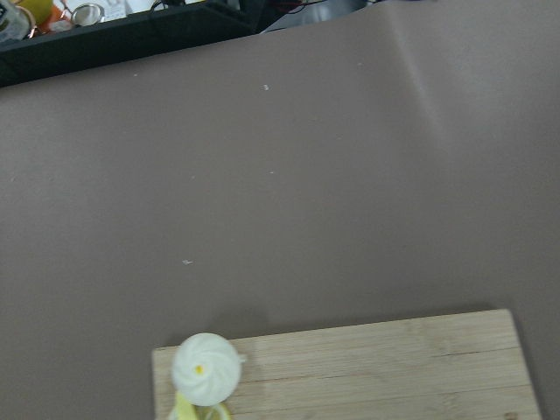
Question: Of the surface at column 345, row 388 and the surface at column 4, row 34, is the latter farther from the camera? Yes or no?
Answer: Yes

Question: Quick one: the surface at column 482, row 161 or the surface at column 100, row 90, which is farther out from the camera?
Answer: The surface at column 100, row 90

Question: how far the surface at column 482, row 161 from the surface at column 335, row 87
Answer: Around 0.176 m

